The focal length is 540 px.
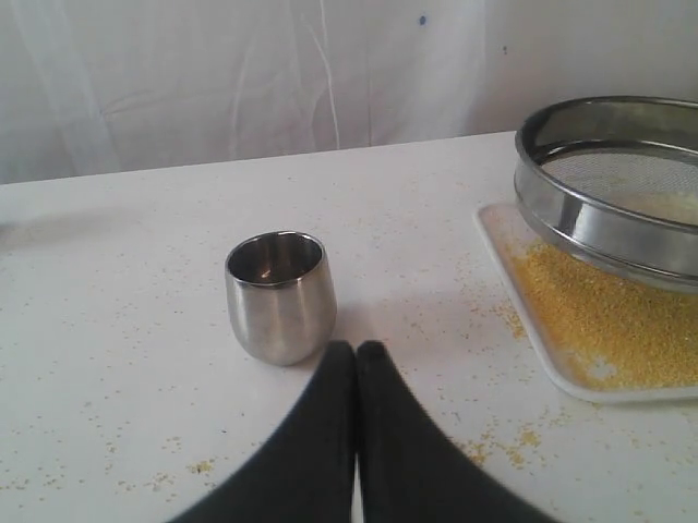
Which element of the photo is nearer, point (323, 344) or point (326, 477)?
point (326, 477)

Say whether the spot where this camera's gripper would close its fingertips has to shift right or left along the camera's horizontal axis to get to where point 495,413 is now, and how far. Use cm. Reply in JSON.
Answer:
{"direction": "right", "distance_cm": 8.9}

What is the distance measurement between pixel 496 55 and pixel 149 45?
47.5 centimetres

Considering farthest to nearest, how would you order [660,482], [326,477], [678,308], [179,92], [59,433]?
[179,92], [678,308], [59,433], [660,482], [326,477]

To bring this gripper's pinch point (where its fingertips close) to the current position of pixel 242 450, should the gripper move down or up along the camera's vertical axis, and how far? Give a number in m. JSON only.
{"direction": "down", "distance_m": 0.094}

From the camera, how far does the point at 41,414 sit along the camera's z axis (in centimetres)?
35.2

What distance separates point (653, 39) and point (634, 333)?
560 millimetres

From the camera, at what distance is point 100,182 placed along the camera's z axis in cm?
69.5

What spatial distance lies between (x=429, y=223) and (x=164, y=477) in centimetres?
33.5

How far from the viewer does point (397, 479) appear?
0.068 meters

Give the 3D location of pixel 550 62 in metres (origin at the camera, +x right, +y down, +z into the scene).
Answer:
(0.288, -0.249, 0.770)

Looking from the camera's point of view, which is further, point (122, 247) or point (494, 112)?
point (494, 112)

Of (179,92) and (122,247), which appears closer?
(122,247)

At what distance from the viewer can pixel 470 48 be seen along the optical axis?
2.473 ft

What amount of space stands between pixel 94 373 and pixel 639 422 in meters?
0.356

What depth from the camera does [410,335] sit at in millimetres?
396

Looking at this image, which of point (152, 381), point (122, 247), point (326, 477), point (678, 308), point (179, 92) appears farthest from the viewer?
point (179, 92)

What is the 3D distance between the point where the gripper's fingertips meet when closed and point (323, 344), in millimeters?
263

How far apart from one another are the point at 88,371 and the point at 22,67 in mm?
527

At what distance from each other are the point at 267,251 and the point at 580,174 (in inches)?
11.78

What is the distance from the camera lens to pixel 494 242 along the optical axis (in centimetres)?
50.3

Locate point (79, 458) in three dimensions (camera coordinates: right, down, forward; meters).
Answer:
(-0.159, 0.131, 0.321)

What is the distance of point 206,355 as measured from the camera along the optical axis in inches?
15.33

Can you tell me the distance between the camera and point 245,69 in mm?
751

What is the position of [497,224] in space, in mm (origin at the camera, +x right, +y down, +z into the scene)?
(149, -12, 535)

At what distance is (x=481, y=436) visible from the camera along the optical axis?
0.317 meters

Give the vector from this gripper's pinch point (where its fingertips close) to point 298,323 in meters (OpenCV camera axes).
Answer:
(-0.034, 0.024, 0.227)
